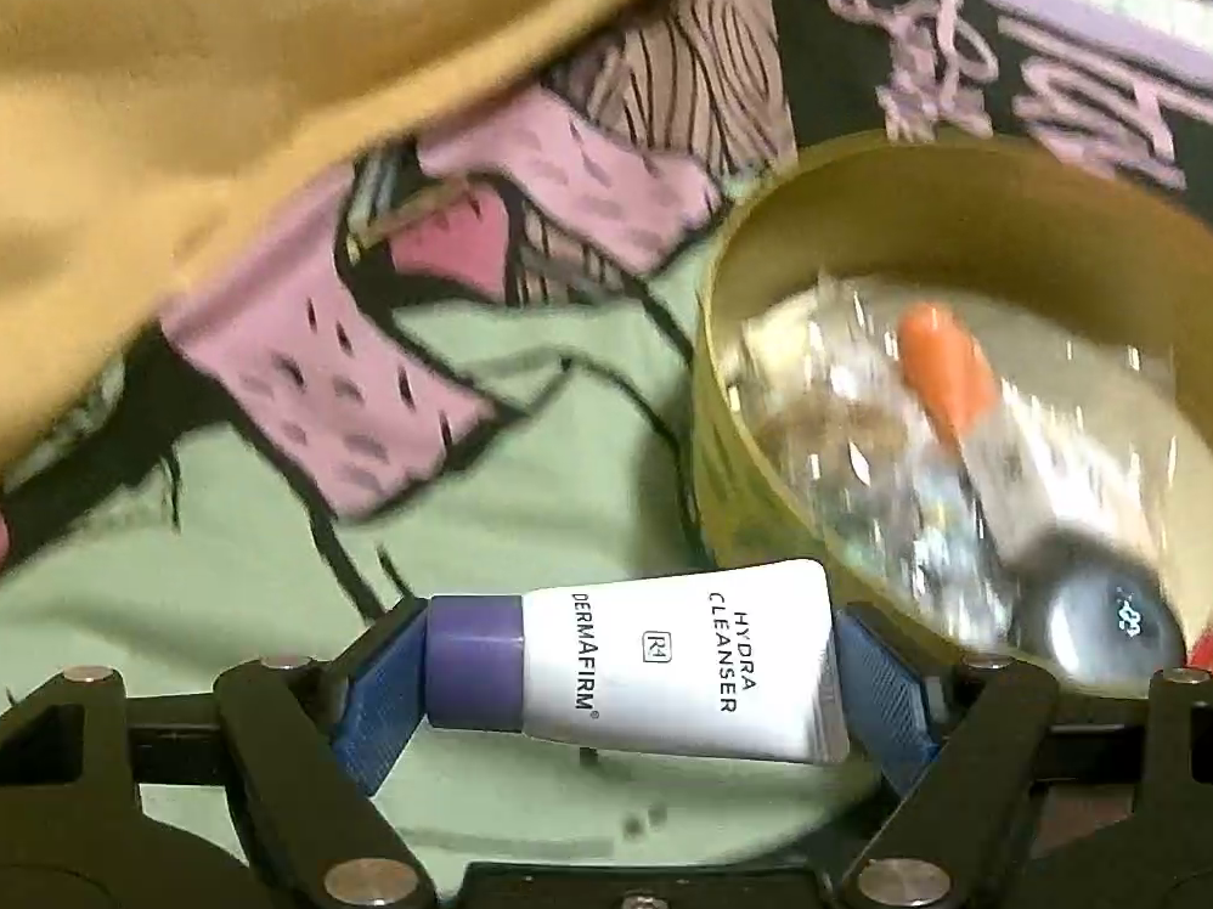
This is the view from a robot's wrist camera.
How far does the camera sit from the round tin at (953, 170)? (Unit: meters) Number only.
0.405
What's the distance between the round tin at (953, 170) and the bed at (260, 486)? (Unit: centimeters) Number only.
33.7
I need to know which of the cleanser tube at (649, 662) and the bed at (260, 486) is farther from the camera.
bed
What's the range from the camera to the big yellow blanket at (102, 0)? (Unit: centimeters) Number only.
30.3
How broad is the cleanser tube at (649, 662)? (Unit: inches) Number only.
1.0
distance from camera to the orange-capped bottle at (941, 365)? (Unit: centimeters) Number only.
35.6
